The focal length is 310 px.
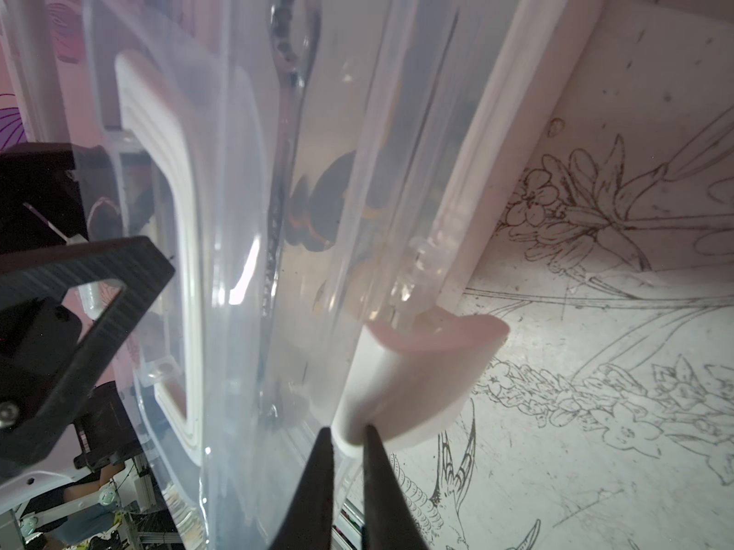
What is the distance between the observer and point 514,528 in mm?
180

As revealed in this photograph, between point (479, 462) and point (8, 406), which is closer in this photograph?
point (8, 406)

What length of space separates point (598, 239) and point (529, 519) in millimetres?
142

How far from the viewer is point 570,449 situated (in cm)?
15.1

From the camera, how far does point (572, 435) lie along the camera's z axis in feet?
0.49

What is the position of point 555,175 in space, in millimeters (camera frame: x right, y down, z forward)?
(76, -38, 130)

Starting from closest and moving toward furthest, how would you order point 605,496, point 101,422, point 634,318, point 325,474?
1. point 325,474
2. point 634,318
3. point 605,496
4. point 101,422

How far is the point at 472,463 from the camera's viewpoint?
187 mm

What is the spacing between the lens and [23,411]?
3.53 inches

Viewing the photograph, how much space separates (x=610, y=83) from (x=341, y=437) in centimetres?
14.4

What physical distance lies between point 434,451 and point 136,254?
0.20 meters

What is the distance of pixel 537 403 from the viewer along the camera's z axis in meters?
0.16

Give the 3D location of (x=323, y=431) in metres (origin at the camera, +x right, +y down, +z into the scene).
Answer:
(-0.013, 0.043, 0.090)

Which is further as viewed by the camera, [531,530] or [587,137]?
[531,530]

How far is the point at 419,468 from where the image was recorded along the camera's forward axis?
21.6cm

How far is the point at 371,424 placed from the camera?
9.4cm

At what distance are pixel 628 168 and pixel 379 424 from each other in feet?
0.40

